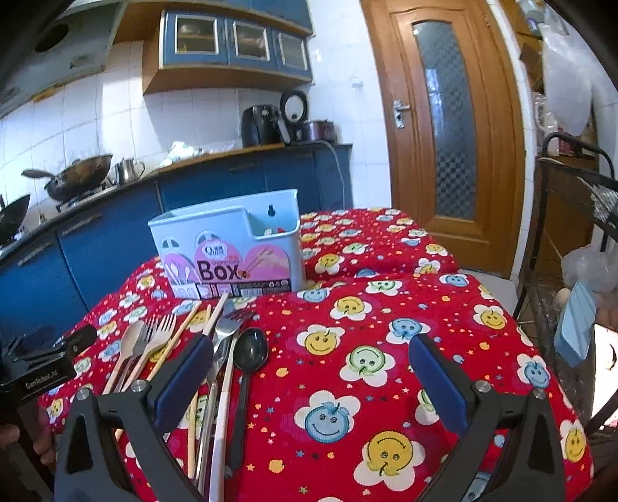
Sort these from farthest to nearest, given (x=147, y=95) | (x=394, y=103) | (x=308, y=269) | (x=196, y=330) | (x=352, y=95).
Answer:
(x=352, y=95)
(x=394, y=103)
(x=147, y=95)
(x=308, y=269)
(x=196, y=330)

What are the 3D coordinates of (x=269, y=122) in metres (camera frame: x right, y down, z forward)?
(-0.223, -0.804, 1.113)

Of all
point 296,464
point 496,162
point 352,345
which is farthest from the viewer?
point 496,162

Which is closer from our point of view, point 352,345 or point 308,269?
point 352,345

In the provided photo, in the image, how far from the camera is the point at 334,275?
0.318 metres

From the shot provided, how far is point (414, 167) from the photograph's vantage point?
1224 millimetres

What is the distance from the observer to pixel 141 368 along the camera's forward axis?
6.50 inches

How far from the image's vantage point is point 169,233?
0.246m

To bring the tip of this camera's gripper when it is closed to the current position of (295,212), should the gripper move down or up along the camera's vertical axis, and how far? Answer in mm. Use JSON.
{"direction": "up", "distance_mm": 101}

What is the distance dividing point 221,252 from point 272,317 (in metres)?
0.094

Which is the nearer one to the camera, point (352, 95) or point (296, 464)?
point (296, 464)

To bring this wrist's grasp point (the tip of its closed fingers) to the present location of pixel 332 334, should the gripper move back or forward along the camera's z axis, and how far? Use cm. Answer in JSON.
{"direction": "forward", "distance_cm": 6.4}

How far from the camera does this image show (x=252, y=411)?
0.133 meters

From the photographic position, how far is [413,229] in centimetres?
40.2

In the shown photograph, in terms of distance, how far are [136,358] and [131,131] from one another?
1.246 meters

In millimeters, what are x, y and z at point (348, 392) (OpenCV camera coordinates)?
(25, 81, 139)

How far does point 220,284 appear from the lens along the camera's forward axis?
27.1 centimetres

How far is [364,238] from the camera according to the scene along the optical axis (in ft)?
1.239

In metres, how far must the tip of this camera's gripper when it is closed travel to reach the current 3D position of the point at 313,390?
0.048

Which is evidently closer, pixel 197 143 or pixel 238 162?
pixel 238 162

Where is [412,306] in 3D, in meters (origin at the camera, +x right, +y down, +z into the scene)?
(0.098, 0.037, 0.210)

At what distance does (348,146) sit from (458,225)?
2.872ft

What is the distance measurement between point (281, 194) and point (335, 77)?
155.7 cm

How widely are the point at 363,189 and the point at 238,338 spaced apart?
1536mm

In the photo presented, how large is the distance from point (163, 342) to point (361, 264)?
0.849 ft

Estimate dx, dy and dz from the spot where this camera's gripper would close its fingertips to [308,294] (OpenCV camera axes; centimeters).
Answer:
(-0.2, -0.8, 12.8)

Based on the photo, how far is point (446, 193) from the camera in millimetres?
1186
